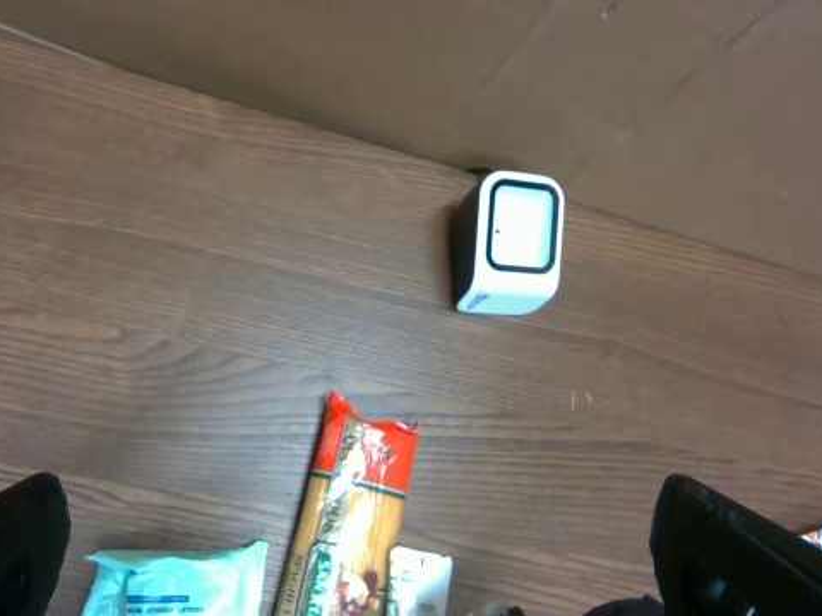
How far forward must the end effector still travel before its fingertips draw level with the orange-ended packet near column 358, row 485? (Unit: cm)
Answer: 27.3
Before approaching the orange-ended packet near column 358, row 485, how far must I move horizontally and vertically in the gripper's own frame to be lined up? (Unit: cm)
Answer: right 0.4, down 25.6
